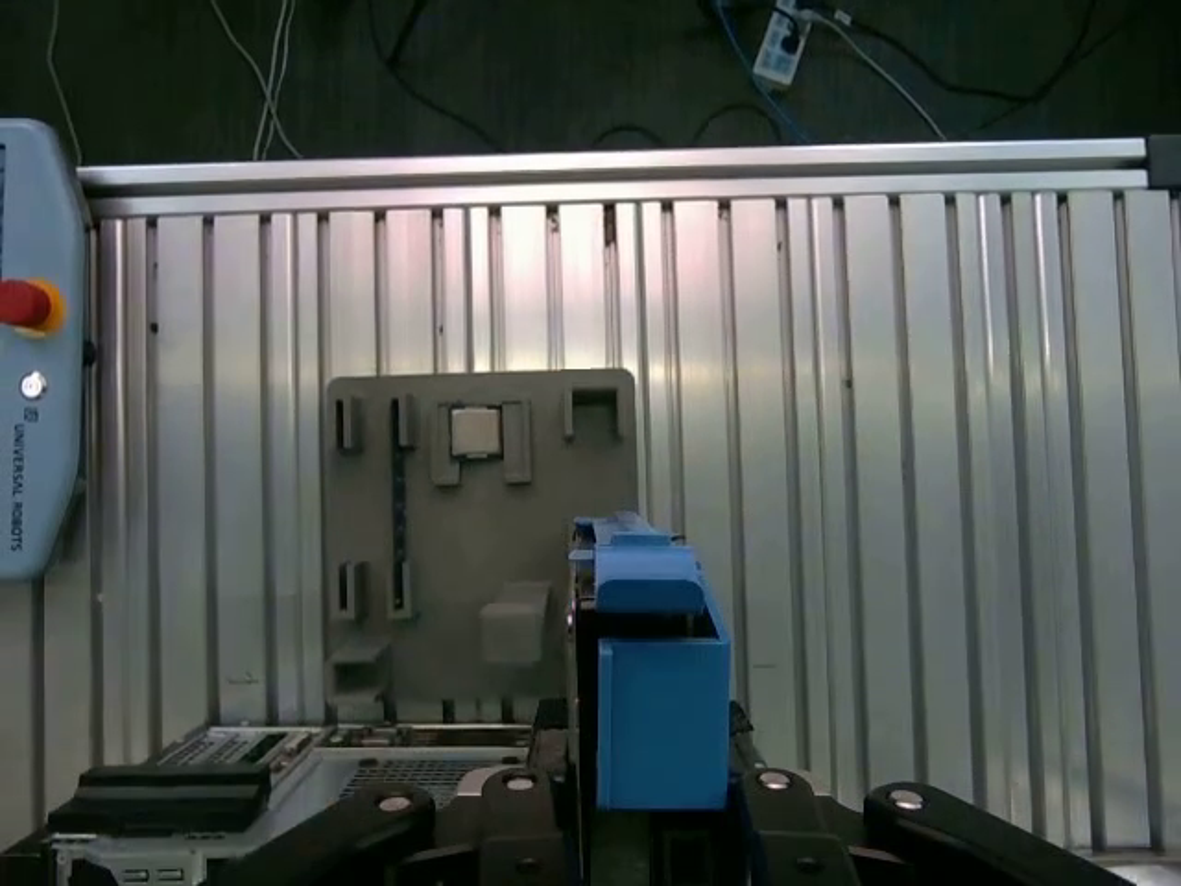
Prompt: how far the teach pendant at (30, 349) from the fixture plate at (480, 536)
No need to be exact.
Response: 31 cm.

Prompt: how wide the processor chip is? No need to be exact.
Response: 3 cm.

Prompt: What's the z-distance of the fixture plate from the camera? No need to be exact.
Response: 49 cm.

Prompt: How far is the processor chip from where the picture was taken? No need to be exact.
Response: 48 cm.

